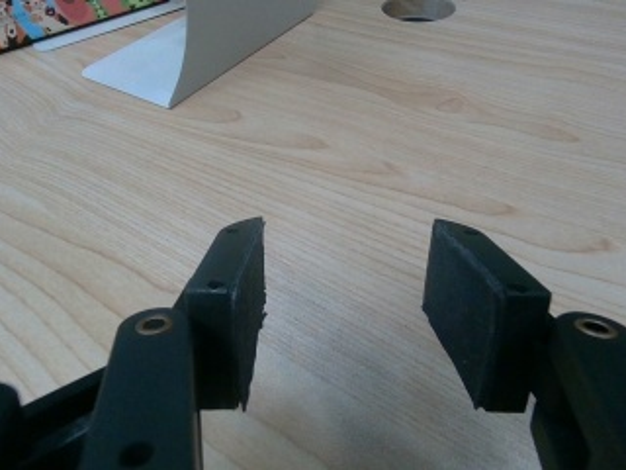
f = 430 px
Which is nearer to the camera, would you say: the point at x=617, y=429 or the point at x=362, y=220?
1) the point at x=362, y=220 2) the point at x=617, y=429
2) the point at x=617, y=429
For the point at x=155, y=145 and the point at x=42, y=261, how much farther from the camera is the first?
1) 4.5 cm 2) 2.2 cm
1) 4.5 cm
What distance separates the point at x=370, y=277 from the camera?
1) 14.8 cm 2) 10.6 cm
1) 14.8 cm
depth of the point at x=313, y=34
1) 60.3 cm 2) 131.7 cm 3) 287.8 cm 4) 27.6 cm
4) 27.6 cm
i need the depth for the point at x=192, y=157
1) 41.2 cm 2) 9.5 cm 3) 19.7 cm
3) 19.7 cm
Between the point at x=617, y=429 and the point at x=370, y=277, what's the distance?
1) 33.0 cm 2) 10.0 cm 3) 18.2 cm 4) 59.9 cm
2) 10.0 cm
